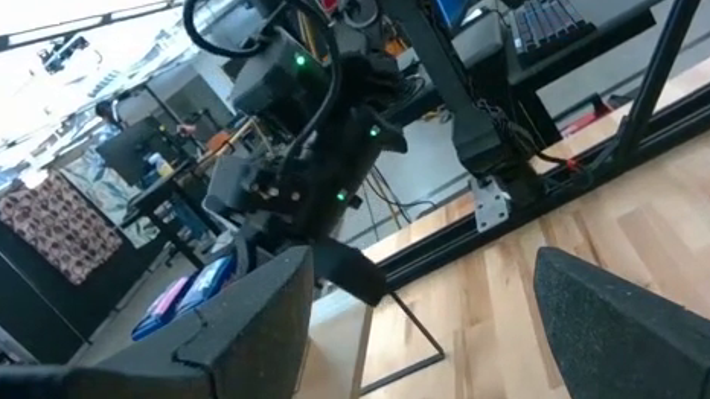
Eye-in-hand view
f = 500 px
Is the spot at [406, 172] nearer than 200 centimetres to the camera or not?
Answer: no
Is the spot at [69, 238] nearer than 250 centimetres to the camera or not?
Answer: no
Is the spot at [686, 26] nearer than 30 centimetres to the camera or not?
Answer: no
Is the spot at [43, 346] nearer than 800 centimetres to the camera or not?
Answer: yes
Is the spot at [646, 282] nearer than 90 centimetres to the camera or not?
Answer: yes
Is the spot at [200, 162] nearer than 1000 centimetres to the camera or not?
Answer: yes
